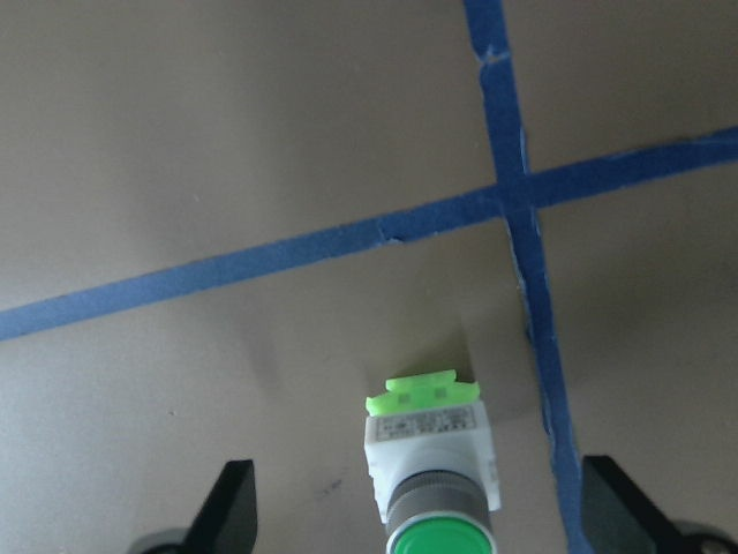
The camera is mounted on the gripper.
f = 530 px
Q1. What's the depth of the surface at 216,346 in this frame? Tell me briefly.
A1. I'd say 0.182 metres.

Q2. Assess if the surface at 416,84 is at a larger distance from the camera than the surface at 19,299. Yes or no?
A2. no

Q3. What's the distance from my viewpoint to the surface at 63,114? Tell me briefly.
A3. Roughly 0.157 metres from the viewpoint.

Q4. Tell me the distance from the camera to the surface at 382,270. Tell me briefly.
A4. The depth is 0.171 metres.

